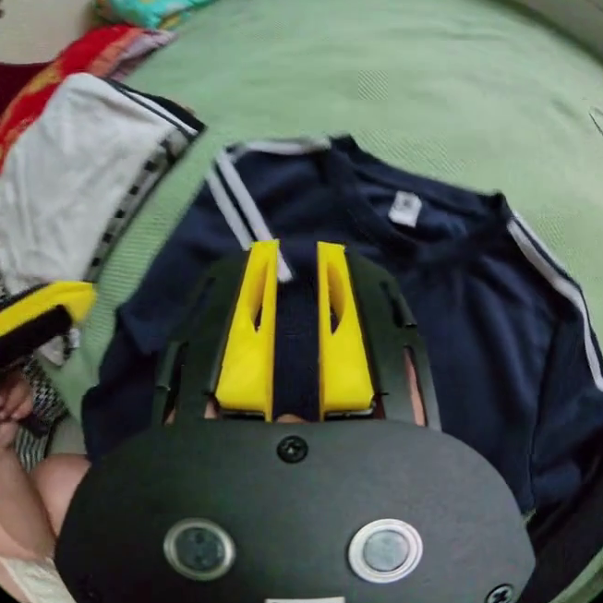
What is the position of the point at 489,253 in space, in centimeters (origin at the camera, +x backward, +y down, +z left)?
(-19.0, -3.6, -16.8)

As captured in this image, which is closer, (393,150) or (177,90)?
(393,150)

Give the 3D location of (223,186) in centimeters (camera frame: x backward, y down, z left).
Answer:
(-22.4, -10.8, 7.6)

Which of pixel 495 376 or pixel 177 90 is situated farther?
pixel 177 90

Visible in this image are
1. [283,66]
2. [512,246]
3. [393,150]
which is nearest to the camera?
[512,246]

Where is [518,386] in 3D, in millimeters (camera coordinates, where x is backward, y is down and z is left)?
(-174, 83, -186)

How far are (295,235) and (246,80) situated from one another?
0.27 meters

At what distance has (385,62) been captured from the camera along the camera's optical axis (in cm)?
24.7

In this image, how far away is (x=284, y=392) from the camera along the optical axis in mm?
203

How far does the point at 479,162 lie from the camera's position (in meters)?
0.21

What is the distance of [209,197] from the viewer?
22.8cm

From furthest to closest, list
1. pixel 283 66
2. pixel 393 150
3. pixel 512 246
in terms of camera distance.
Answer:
pixel 283 66, pixel 393 150, pixel 512 246

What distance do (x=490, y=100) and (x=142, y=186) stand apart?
1.547 ft

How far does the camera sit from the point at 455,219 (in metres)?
0.20

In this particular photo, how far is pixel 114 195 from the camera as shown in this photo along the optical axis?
0.23 metres

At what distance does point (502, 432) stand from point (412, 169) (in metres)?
0.26

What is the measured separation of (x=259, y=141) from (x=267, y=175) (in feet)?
0.15

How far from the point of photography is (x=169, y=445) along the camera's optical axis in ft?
0.16

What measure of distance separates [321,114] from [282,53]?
0.18 meters

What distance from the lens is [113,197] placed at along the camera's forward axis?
228 mm

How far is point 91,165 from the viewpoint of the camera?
0.699ft

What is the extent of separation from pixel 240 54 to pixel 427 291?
455 mm
